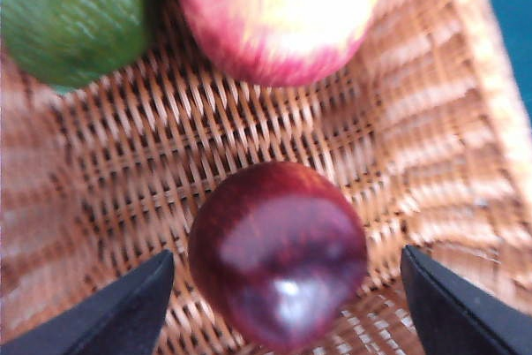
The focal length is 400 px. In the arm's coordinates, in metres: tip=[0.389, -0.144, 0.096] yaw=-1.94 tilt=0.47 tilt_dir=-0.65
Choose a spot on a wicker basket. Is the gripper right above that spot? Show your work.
Wicker basket: pixel (423, 119)
Where the gripper would land: (292, 259)
Error right in the image ≈ 0.060 m
Error up in the image ≈ 0.051 m
Image right, in the arm's axes = (cos(yaw), sin(yaw)) = (cos(-1.94), sin(-1.94)) = (-0.361, -0.933)
Image up, in the arm's axes = (-sin(yaw), cos(yaw)) = (0.933, -0.361)
Move = error right * image right + error up * image up = 0.060 * (-0.361, -0.933) + 0.051 * (0.933, -0.361) = (0.026, -0.074) m
Goal = tip + move = (0.389, -0.144) + (0.026, -0.074) = (0.415, -0.218) m
Distance to move = sqrt(0.026^2 + (-0.074)^2) = 0.078 m
Lined up (within 0.02 m)? 0.078 >= 0.02, so no
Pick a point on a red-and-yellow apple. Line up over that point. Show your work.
Red-and-yellow apple: pixel (278, 8)
Where the gripper would land: (292, 259)
Error right in the image ≈ -0.005 m
Error up in the image ≈ 0.075 m
Image right, in the arm's axes = (cos(yaw), sin(yaw)) = (cos(-1.94), sin(-1.94)) = (-0.361, -0.933)
Image up, in the arm's axes = (-sin(yaw), cos(yaw)) = (0.933, -0.361)
Move = error right * image right + error up * image up = -0.005 * (-0.361, -0.933) + 0.075 * (0.933, -0.361) = (0.072, -0.022) m
Goal = tip + move = (0.389, -0.144) + (0.072, -0.022) = (0.461, -0.166) m
Distance to move = sqrt(0.072^2 + (-0.022)^2) = 0.075 m
Lined up to begin with (within 0.02 m)? 0.075 >= 0.02, so no
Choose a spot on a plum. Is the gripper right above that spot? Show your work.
Plum: pixel (278, 253)
Where the gripper would land: (292, 259)
Error right in the image ≈ -0.004 m
Error up in the image ≈ 0.003 m
Image right, in the arm's axes = (cos(yaw), sin(yaw)) = (cos(-1.94), sin(-1.94)) = (-0.361, -0.933)
Image up, in the arm's axes = (-sin(yaw), cos(yaw)) = (0.933, -0.361)
Move = error right * image right + error up * image up = -0.004 * (-0.361, -0.933) + 0.003 * (0.933, -0.361) = (0.004, 0.003) m
Goal = tip + move = (0.389, -0.144) + (0.004, 0.003) = (0.393, -0.141) m
Distance to move = sqrt(0.004^2 + 0.003^2) = 0.005 m
Lined up (within 0.02 m)? 0.005 < 0.02, so yes
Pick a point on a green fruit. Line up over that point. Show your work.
Green fruit: pixel (71, 12)
Where the gripper would land: (292, 259)
Error right in the image ≈ -0.068 m
Error up in the image ≈ 0.078 m
Image right, in the arm's axes = (cos(yaw), sin(yaw)) = (cos(-1.94), sin(-1.94)) = (-0.361, -0.933)
Image up, in the arm's axes = (-sin(yaw), cos(yaw)) = (0.933, -0.361)
Move = error right * image right + error up * image up = -0.068 * (-0.361, -0.933) + 0.078 * (0.933, -0.361) = (0.097, 0.035) m
Goal = tip + move = (0.389, -0.144) + (0.097, 0.035) = (0.486, -0.109) m
Distance to move = sqrt(0.097^2 + 0.035^2) = 0.103 m
Lined up to begin with (within 0.02 m)? 0.103 >= 0.02, so no
